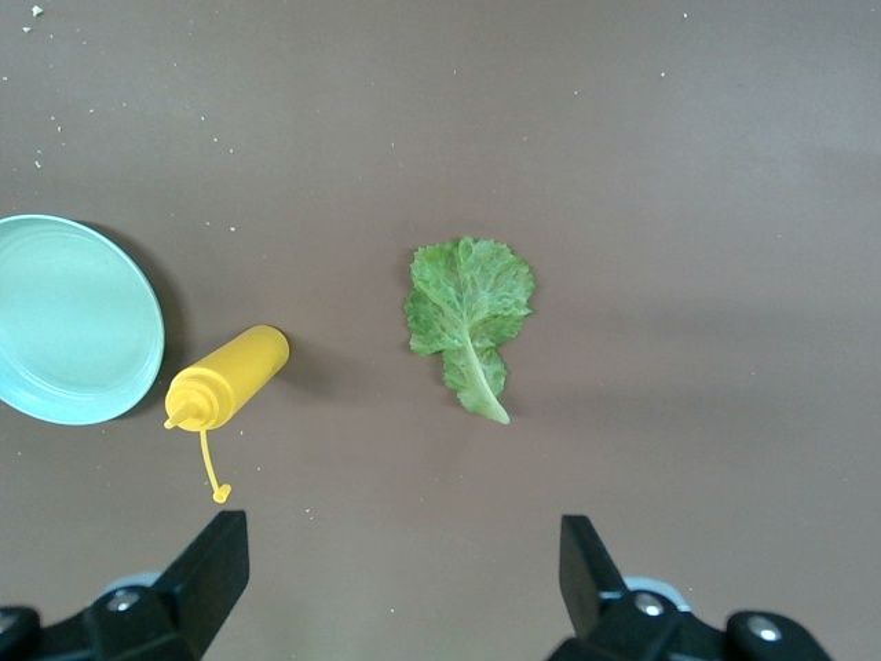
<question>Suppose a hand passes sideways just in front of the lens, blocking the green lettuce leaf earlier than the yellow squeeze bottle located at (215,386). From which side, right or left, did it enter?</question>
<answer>Right.</answer>
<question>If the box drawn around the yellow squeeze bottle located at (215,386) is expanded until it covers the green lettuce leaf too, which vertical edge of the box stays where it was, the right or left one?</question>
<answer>Left.</answer>
